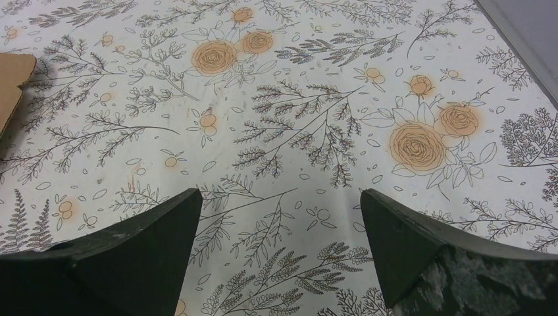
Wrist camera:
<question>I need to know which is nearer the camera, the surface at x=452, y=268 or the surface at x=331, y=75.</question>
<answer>Looks like the surface at x=452, y=268.</answer>
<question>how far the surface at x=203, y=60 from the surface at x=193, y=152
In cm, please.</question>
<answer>Best guess: 8.9 cm.</answer>
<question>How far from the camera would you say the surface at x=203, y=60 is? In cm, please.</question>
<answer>Close to 24.8 cm.</answer>
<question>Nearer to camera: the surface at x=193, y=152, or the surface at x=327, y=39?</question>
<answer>The surface at x=193, y=152, I think.</answer>
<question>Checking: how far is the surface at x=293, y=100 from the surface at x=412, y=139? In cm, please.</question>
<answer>approx 9.4 cm</answer>
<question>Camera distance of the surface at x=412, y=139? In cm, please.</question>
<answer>20.7 cm, roughly.</answer>
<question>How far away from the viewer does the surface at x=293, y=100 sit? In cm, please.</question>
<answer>22.6 cm.</answer>
